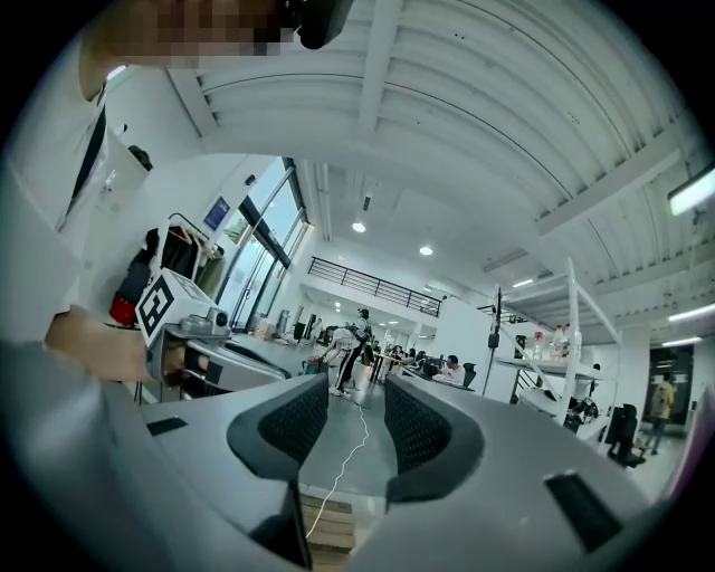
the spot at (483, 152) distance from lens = 103.7 centimetres.
